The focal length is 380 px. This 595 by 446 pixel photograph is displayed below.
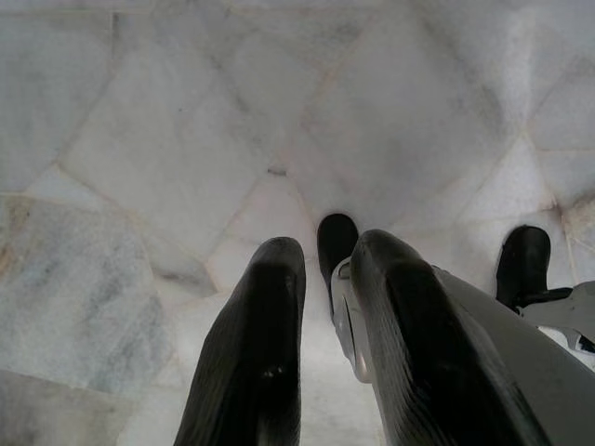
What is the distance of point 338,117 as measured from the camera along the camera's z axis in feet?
2.08

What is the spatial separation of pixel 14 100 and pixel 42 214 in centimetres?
20.5

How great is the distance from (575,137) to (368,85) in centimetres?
35.1

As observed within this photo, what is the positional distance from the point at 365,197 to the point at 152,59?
17.23 inches

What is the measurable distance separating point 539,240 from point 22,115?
0.91m

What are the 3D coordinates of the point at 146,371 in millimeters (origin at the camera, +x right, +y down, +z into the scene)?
(-285, 264, 684)

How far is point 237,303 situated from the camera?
7.4cm

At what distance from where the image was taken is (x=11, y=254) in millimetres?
688

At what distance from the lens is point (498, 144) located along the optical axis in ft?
2.05

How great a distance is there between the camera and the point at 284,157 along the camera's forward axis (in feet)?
2.10

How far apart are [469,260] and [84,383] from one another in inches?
28.61

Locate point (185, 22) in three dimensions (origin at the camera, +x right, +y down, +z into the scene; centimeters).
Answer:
(-20.1, -34.8, 63.6)

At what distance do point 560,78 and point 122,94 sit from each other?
0.74 metres

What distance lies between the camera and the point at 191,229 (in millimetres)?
661

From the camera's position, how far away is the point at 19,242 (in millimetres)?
685

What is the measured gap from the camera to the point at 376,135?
0.63 metres

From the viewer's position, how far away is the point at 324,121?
2.081 ft

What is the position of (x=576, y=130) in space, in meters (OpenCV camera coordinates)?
(0.451, -0.159, 0.619)
